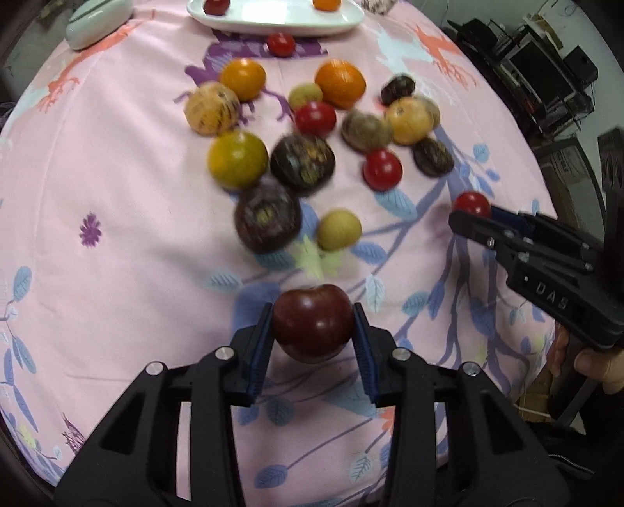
Of the dark red round plum at column 312, row 321 and the spot at column 385, row 327, which sits deeper in the scene?
=> The spot at column 385, row 327
What's the distance to the spot at column 240, row 170 from the camera position?
=> 13.0 centimeters
From this vantage point, how far off is the spot at column 255, row 313?
=> 13.7 centimeters
How far away does the spot at column 444, row 351 sit from the point where this was shot?
=> 15.8 centimeters
How much distance separates the camera from the spot at column 205, row 131?
=> 14.5 centimeters
